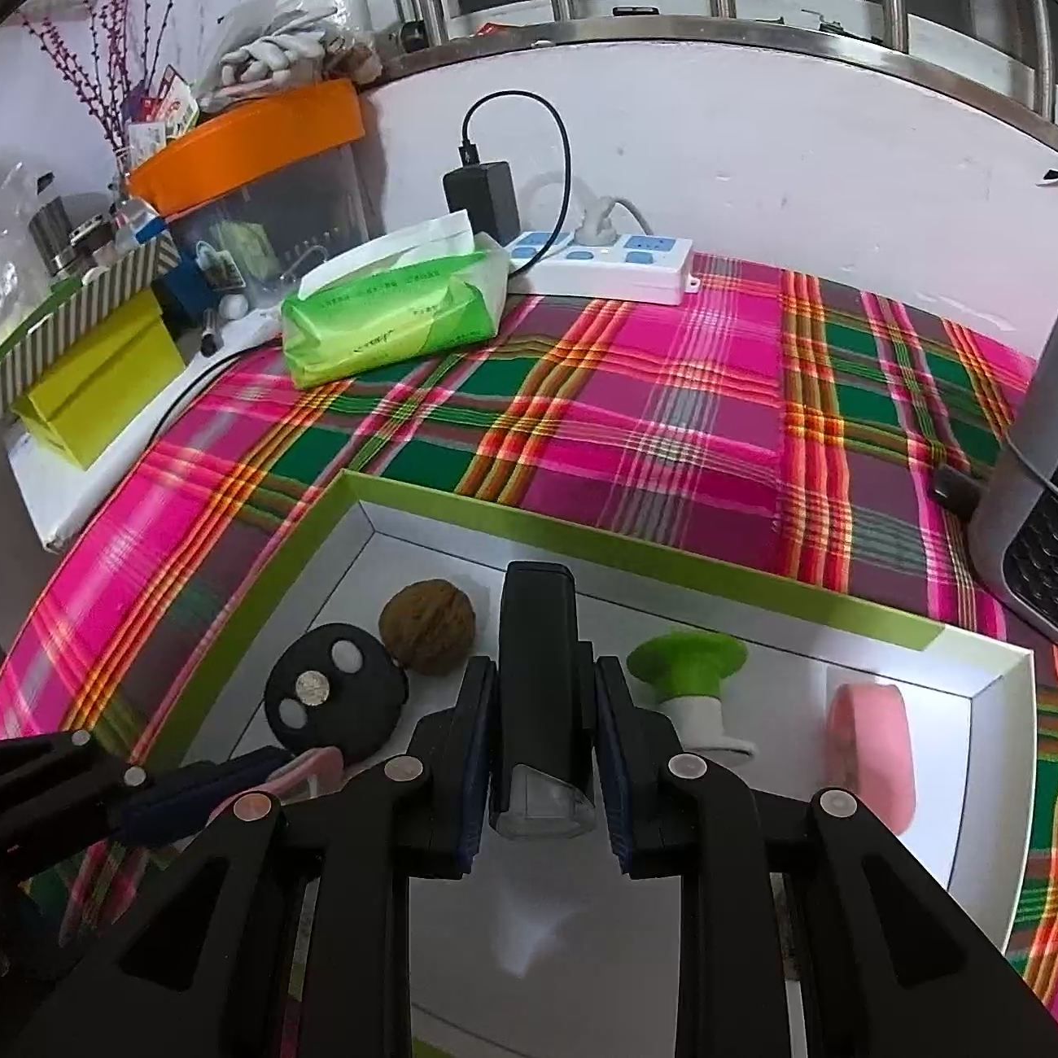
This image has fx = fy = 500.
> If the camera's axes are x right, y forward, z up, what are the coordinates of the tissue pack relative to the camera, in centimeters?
[-8.1, 25.8, 13.3]
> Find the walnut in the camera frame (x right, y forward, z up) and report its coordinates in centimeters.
[-3.2, 14.3, -2.3]
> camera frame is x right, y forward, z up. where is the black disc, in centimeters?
[-5.8, 13.2, -4.1]
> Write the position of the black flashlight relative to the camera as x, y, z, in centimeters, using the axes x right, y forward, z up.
[0.0, 11.1, -2.4]
